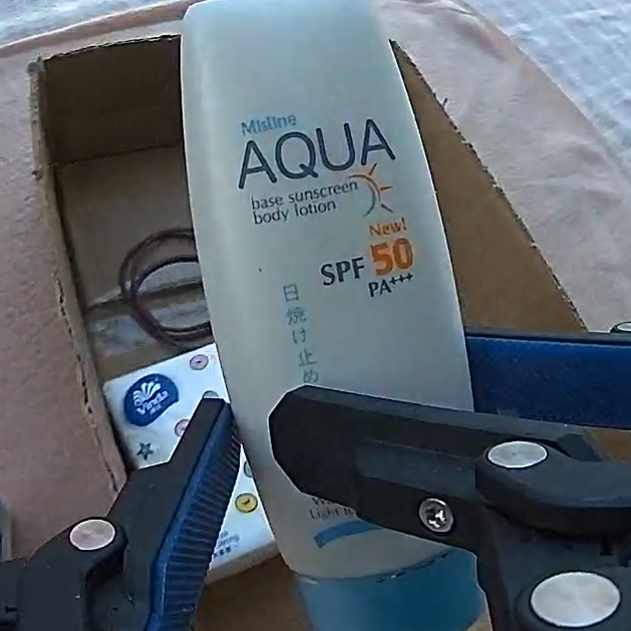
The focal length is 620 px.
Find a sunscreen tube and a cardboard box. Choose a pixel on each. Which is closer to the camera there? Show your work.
Sunscreen tube: at (319, 237), depth ≈ 9.9 cm
Cardboard box: at (107, 110), depth ≈ 25.2 cm
Compare the depths: 9.9 < 25.2
Closer: sunscreen tube
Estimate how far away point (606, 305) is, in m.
0.323
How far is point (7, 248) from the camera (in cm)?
23.7
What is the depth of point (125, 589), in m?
0.066
